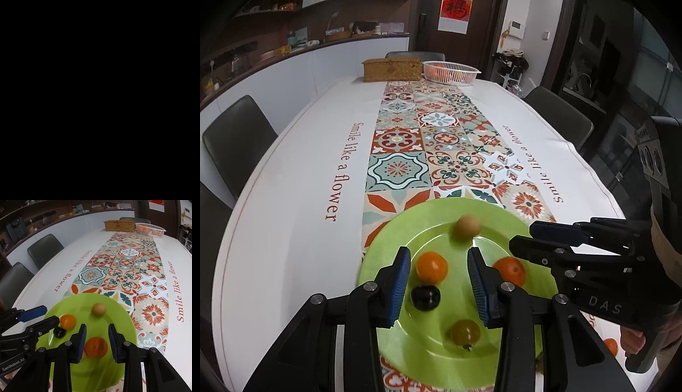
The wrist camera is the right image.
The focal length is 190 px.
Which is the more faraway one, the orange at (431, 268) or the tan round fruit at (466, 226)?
The tan round fruit.
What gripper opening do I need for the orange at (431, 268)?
3.0 cm.
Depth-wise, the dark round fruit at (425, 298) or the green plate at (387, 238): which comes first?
The dark round fruit.
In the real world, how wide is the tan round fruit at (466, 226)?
2.8 cm.
